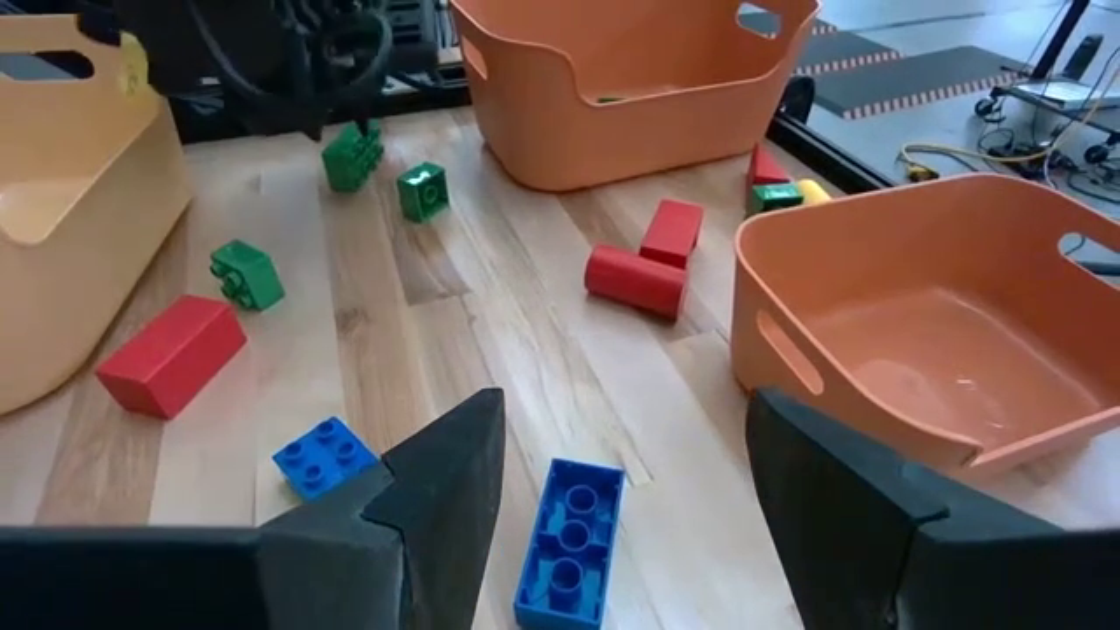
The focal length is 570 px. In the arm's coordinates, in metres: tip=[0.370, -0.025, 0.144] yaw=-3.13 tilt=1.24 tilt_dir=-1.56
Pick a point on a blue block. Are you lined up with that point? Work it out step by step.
Blue block: at (566, 571)
Going straight down, the gripper lands: below the picture
Error right in the picture ≈ -0.012 m
Error up in the picture ≈ 0.032 m
Picture right, in the arm's axes = (cos(yaw), sin(yaw)) = (cos(-3.13), sin(-3.13)) = (-1.000, -0.012)
Picture up, in the arm's axes = (-sin(yaw), cos(yaw)) = (0.012, -1.000)
Move = error right × picture right + error up × picture up = -0.012 × (-1.000, -0.012) + 0.032 × (0.012, -1.000) = (0.012, -0.032) m
Goal = tip + move = (0.370, -0.025) + (0.012, -0.032) = (0.382, -0.057) m
Length of the move = √(0.012² + (-0.032)²) = 0.034 m
Lined up (within 0.02 m)? 0.034 ≥ 0.02, so no
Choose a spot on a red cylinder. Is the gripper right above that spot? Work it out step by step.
Red cylinder: at (627, 279)
Going straight down, the gripper lands: below the picture
Error right in the picture ≈ 0.024 m
Error up in the picture ≈ 0.209 m
Picture right, in the arm's axes = (cos(yaw), sin(yaw)) = (cos(-3.13), sin(-3.13)) = (-1.000, -0.012)
Picture up, in the arm's axes = (-sin(yaw), cos(yaw)) = (0.012, -1.000)
Move = error right × picture right + error up × picture up = 0.024 × (-1.000, -0.012) + 0.209 × (0.012, -1.000) = (-0.021, -0.209) m
Goal = tip + move = (0.370, -0.025) + (-0.021, -0.209) = (0.349, -0.234) m
Length of the move = √((-0.021)² + (-0.209)²) = 0.210 m
Lined up (within 0.02 m)? 0.210 ≥ 0.02, so no
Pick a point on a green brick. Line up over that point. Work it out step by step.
Green brick: at (242, 268)
Going straight down, the gripper lands: below the picture
Error right in the picture ≈ -0.203 m
Error up in the picture ≈ 0.199 m
Picture right, in the arm's axes = (cos(yaw), sin(yaw)) = (cos(-3.13), sin(-3.13)) = (-1.000, -0.012)
Picture up, in the arm's axes = (-sin(yaw), cos(yaw)) = (0.012, -1.000)
Move = error right × picture right + error up × picture up = -0.203 × (-1.000, -0.012) + 0.199 × (0.012, -1.000) = (0.205, -0.197) m
Goal = tip + move = (0.370, -0.025) + (0.205, -0.197) = (0.575, -0.222) m
Length of the move = √(0.205² + (-0.197)²) = 0.284 m
Already lined up (within 0.02 m)? 0.284 ≥ 0.02, so no
